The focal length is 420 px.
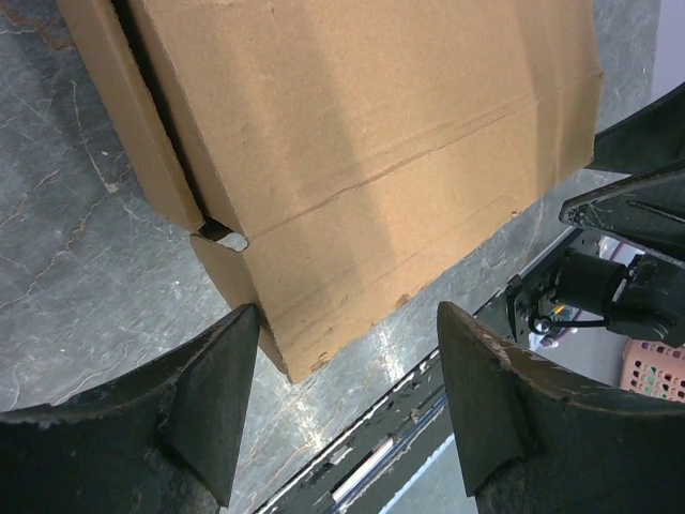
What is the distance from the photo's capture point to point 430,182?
0.180 meters

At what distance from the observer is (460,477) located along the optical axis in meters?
0.473

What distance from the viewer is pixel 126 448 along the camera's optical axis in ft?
0.201

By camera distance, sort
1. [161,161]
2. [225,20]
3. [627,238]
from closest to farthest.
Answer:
[225,20]
[161,161]
[627,238]

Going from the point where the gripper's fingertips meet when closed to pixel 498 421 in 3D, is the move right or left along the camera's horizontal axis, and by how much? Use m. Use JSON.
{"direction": "right", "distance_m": 0.033}

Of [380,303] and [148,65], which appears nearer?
[148,65]

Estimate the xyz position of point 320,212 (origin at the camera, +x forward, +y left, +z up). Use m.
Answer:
(0.147, 0.010, 0.015)

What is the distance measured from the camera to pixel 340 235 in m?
0.154

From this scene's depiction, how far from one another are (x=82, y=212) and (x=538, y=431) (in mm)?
192

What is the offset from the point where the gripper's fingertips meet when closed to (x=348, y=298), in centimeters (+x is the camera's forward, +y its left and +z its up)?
(1.3, -0.2, 0.3)

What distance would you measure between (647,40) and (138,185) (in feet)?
1.959

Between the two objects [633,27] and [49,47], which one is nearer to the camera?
[49,47]

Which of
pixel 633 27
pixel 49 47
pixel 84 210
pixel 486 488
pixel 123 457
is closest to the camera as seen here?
pixel 123 457

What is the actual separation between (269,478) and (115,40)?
278 millimetres

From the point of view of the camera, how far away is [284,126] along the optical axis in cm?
13.3

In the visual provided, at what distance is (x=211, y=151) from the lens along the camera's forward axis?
0.396 ft

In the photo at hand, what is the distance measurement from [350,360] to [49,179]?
0.719 feet

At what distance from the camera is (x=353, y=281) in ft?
0.532

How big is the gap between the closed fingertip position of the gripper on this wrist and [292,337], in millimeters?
20

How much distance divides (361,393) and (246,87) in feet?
0.866

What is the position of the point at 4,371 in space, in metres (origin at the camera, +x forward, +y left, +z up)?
(0.177, 0.148, -0.049)

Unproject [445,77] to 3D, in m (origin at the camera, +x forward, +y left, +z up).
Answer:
(0.176, -0.041, 0.076)

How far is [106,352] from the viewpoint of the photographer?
0.202m

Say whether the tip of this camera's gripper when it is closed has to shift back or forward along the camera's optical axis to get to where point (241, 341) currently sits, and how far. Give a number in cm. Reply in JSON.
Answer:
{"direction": "back", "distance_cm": 2.5}

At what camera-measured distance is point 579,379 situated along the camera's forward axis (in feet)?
0.264

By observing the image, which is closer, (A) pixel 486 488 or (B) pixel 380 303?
(A) pixel 486 488
